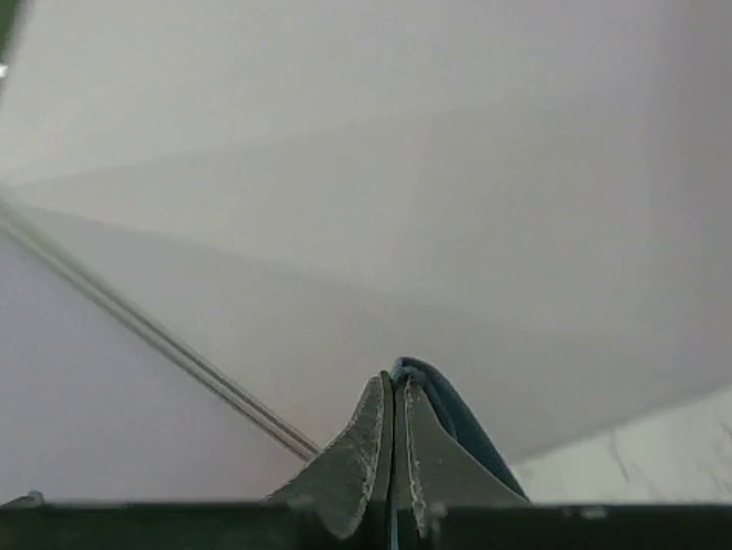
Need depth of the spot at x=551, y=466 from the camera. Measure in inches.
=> Approximately 34.7 inches.
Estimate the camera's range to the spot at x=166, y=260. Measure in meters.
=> Approximately 0.940 meters.
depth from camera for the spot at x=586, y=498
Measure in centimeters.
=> Approximately 78.2 centimeters.
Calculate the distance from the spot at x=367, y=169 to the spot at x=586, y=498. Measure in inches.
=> Approximately 20.6 inches.
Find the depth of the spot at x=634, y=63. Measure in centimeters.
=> Approximately 55.0 centimeters.
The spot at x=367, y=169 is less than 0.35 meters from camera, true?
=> No.
